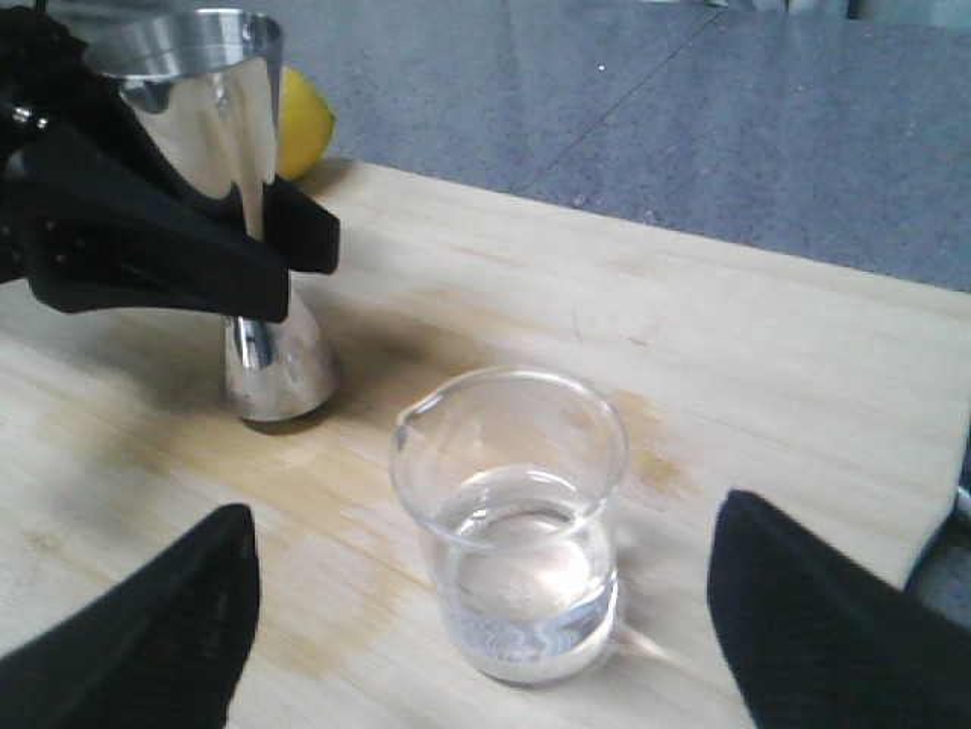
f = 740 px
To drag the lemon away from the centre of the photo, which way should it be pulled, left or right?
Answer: left
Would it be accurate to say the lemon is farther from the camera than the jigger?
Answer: yes
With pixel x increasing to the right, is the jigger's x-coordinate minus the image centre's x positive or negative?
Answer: negative
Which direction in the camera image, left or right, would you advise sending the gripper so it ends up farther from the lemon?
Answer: right
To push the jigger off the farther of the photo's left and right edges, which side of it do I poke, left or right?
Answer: left
